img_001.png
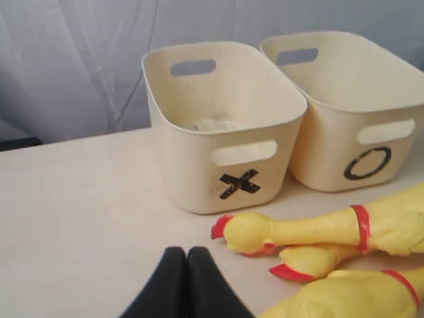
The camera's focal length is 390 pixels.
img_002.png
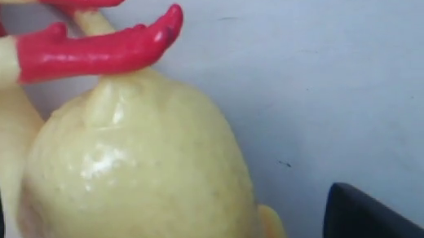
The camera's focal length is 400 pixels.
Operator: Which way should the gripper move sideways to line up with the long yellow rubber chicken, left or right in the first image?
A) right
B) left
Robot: A
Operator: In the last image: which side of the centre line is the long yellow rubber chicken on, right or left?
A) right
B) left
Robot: B
